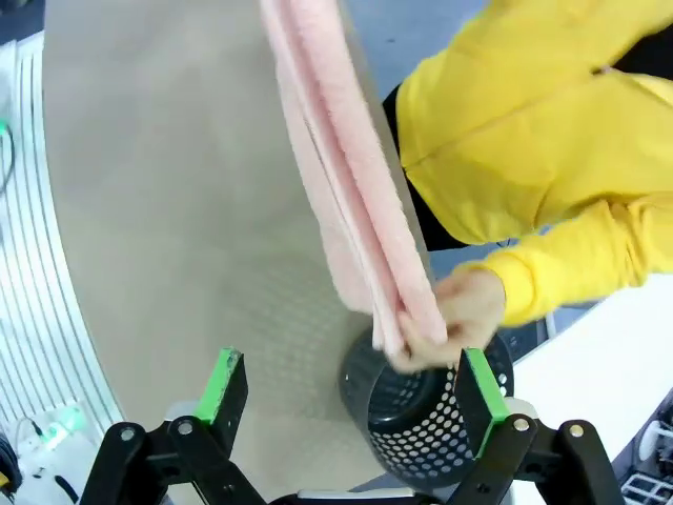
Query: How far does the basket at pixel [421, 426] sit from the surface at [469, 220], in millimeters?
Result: approximately 382 mm
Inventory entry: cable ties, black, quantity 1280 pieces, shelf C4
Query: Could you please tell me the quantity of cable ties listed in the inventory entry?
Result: 1280 pieces
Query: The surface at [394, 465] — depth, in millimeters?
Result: approximately 492 mm
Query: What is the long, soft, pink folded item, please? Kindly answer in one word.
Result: Towel
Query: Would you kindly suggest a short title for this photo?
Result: Handling cloth near a gripper
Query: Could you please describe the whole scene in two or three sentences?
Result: A person in a yellow top holds a folded pink cloth over the edge of a tan surface, next to a dark container with round holes. Two black gripper fingers with green tips reach in from the bottom of the view. A ridged pale panel is on the left, and a white surface is on the right.
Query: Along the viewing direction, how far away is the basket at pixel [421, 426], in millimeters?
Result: approximately 620 mm
